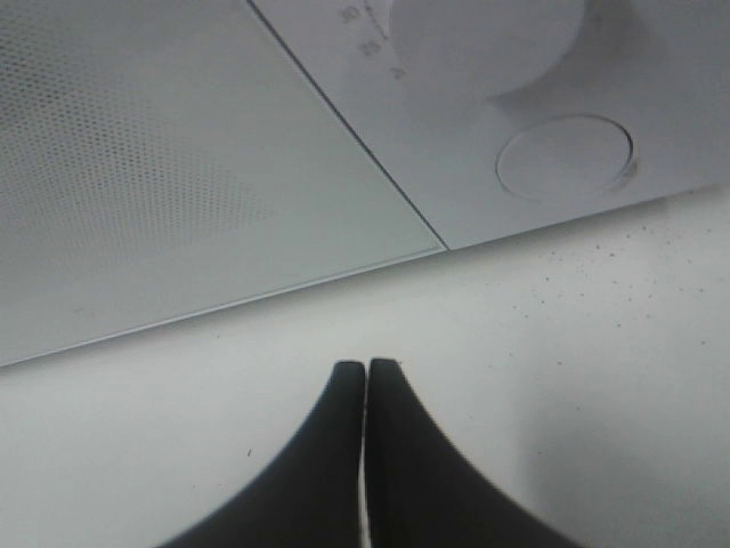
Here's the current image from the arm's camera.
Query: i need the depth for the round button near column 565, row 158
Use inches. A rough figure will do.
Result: Approx. 6 inches
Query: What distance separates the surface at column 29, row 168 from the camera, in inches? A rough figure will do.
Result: Approx. 6 inches
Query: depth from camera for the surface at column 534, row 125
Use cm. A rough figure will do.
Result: Approx. 14 centimetres
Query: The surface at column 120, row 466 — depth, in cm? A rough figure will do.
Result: Approx. 27 centimetres
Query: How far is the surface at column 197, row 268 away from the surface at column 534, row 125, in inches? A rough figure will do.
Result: Approx. 5 inches
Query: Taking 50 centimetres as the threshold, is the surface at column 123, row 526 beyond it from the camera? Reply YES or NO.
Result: NO
